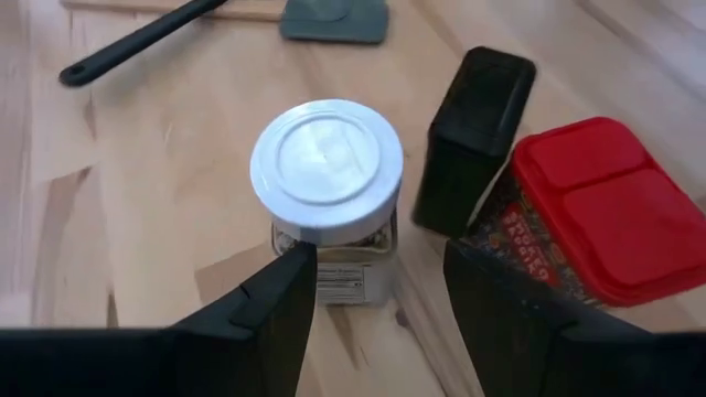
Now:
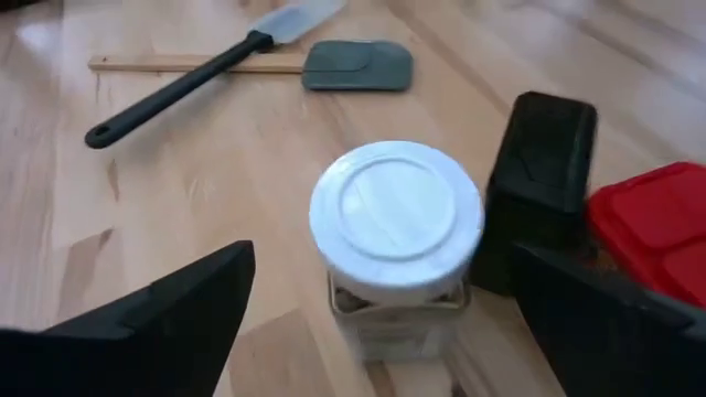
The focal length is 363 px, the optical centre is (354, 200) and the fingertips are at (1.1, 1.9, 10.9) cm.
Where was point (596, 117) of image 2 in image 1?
[535, 73]
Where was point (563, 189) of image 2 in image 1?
[492, 135]
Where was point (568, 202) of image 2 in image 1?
[494, 147]
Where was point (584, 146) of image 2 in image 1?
[518, 98]
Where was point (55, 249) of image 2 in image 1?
[35, 185]
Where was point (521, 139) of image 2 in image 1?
[465, 90]
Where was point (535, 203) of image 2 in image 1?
[466, 146]
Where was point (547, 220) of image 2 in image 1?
[476, 161]
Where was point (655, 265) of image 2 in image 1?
[557, 202]
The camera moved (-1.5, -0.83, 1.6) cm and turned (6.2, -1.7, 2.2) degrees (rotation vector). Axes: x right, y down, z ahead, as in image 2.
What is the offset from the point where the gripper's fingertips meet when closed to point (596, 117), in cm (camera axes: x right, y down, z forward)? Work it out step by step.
Match in image 1: (535, 73)
Lens distortion: small
Without the rotation = (535, 73) rotated by (-6.2, 1.7, -2.2) degrees = (538, 107)
Parallax in x = 538 − 596 = -58 px
Pixels from centre = 538 − 354 = 184 px
Depth = (focal length × move right − pixels from centre × move ahead) / parallax = (363 × (-1.5) − 184 × 1.6) / (-58) = (-544.5 − 294.4) / (-58) = -838.9 / (-58) = 14.5 cm
Right of the camera = (x − centre x) × depth / focal length = (596 − 354) × 14.5 / 363 = 9.7 cm
Down from the camera = (y − centre y) × depth / focal length = (117 − 200) × 14.5 / 363 = -3.3 cm
From the fingertips = (right, down, depth) − fingertips = (9.7, -3.3, 14.5) − (1.1, 1.9, 10.9) = (8.6, -5.2, 3.6) cm
Would closing now pinch that exact spot? no
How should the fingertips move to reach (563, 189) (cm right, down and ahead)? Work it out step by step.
Match in image 1: (492, 135)
Lens distortion: small
Without the rotation = (492, 135) rotated by (-6.2, 1.7, -2.2) degrees = (501, 169)
Parallax in x = 501 − 563 = -62 px
Pixels from centre = 501 − 354 = 147 px
Depth = (focal length × move right − pixels from centre × move ahead) / parallax = (363 × (-1.5) − 147 × 1.6) / (-62) = (-544.5 − 235.2) / (-62) = -779.7 / (-62) = 12.6 cm
Right of the camera = (x − centre x) × depth / focal length = (563 − 354) × 12.6 / 363 = 7.3 cm
Down from the camera = (y − centre y) × depth / focal length = (189 − 200) × 12.6 / 363 = -0.4 cm
From the fingertips = (right, down, depth) − fingertips = (7.3, -0.4, 12.6) − (1.1, 1.9, 10.9) = (6.2, -2.3, 1.7) cm
Would closing now pinch that exact spot? no
